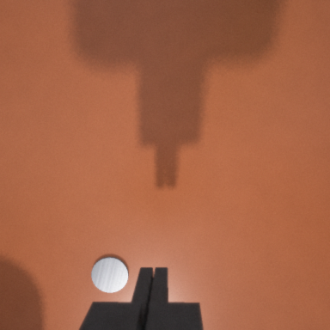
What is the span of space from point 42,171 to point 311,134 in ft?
0.538

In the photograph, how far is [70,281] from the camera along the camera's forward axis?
16.9cm

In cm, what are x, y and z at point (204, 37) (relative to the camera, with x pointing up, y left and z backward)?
(7.4, -2.3, -15.2)

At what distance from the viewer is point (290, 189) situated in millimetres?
161

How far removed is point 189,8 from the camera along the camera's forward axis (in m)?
0.150

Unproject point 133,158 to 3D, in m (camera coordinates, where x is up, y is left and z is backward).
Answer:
(0.004, 0.019, -0.160)

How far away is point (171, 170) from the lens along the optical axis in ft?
0.526

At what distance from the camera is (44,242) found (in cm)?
16.6

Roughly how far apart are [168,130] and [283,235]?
9.7 centimetres

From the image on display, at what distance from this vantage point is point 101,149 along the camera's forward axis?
6.28 inches

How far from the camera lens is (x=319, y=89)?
15.4cm

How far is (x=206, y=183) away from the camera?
6.34 inches

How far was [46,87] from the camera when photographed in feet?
0.511

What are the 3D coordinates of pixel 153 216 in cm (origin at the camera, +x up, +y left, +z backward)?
(-3.2, 0.7, -16.4)

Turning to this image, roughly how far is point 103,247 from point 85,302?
0.039m

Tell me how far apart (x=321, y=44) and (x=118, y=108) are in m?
0.123
